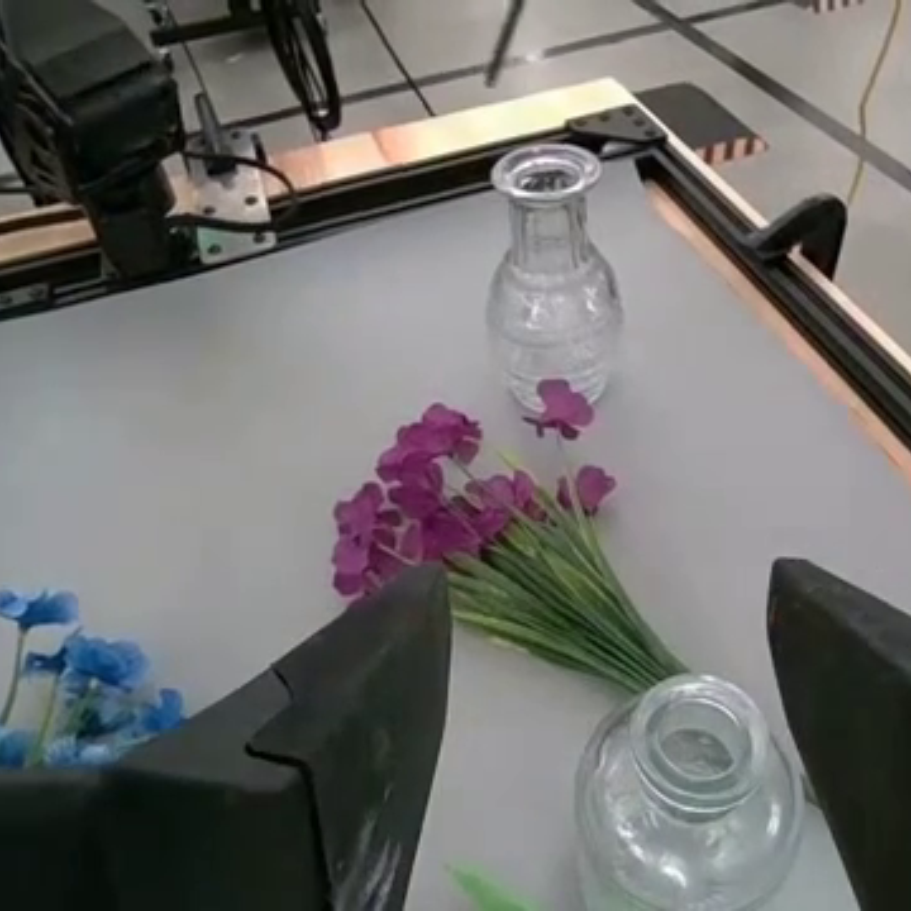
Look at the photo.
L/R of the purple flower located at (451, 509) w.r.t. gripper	Left.
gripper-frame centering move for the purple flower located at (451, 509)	Left by 51 mm and down by 108 mm.
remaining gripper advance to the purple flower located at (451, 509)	270 mm.
